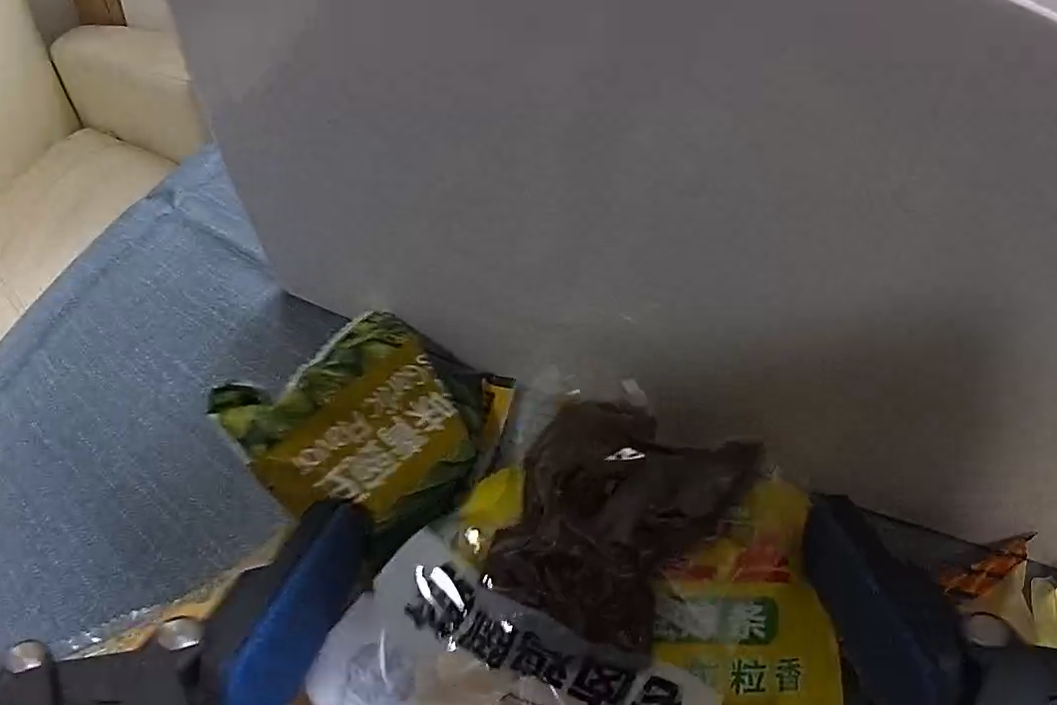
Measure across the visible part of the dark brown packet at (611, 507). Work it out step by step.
True size ≈ 3.4 cm
Opposite edges: (525, 457), (687, 552)
Apparent size = √((687 - 525)² + (552 - 457)²) = 188 px
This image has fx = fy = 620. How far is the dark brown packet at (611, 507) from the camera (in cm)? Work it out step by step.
Distance from the camera = focal length × true size / apparent size = 620 × 3.4 / 188 = 11.2 cm
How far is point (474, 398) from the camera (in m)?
0.148
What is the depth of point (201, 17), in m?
0.102
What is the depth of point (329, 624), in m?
0.090
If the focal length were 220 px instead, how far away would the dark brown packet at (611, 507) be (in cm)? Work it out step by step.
Distance from the camera = focal length × true size / apparent size = 220 × 3.4 / 188 = 4.0 cm
